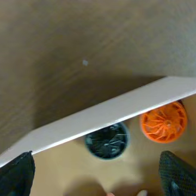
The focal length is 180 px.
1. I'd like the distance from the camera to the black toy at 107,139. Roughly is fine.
Roughly 201 mm from the viewpoint.
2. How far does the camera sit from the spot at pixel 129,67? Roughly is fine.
Somewhere near 214 mm.
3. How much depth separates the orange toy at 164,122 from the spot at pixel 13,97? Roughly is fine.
I'd say 33 mm.
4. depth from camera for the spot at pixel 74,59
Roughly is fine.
Roughly 217 mm from the viewpoint.
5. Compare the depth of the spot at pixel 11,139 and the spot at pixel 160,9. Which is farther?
The spot at pixel 11,139 is further away.
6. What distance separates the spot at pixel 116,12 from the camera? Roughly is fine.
207 mm or so.
